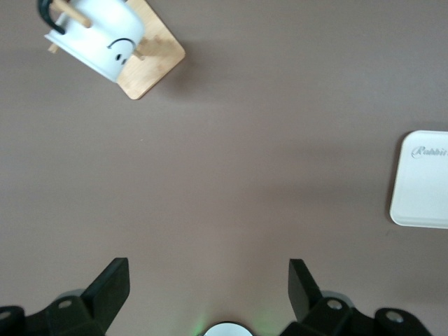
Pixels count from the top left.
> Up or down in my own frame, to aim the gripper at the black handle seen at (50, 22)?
up
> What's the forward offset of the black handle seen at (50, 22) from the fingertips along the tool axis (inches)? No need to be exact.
6
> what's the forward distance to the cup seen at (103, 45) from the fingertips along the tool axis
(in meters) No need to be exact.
0.18
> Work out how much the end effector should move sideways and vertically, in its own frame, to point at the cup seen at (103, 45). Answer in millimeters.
140 left; 200 up
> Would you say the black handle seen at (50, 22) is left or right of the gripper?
left
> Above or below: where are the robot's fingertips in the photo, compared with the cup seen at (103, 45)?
below
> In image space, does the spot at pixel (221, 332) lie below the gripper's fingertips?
yes
